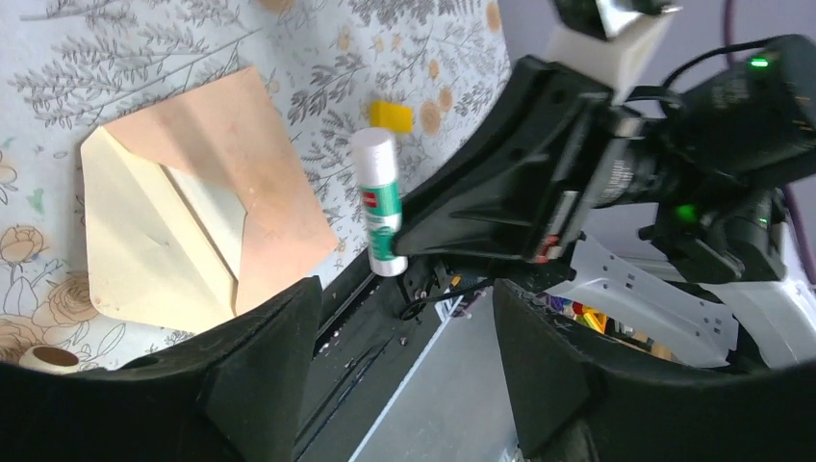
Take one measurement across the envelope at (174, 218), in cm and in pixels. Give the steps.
Actual size ≈ 15.9 cm
Opposite edges: (88, 258), (299, 161)
Size in pixels = √((299 - 88)² + (258 - 161)²) = 232 px
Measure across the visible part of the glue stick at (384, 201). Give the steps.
Actual size ≈ 1.8 cm
Opposite edges: (362, 204), (399, 200)
Size in pixels = √((399 - 362)² + (204 - 200)²) = 37 px
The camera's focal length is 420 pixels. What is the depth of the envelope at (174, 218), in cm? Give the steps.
Distance from the camera = focal length × actual size / size in pixels = 420 × 15.9 / 232 = 28.8 cm
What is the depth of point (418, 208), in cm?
22.5
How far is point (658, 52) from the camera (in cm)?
54.9
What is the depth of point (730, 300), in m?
0.330
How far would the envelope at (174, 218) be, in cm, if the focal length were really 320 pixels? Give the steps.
Distance from the camera = focal length × actual size / size in pixels = 320 × 15.9 / 232 = 21.9 cm
